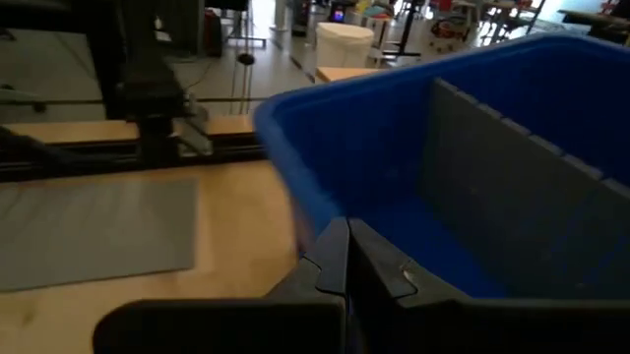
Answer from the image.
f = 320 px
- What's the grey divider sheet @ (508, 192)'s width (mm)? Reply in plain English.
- Side to side, the width of the grey divider sheet @ (508, 192) is about 209 millimeters.
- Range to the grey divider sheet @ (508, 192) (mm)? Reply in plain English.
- The grey divider sheet @ (508, 192) sits 310 millimeters from the camera.
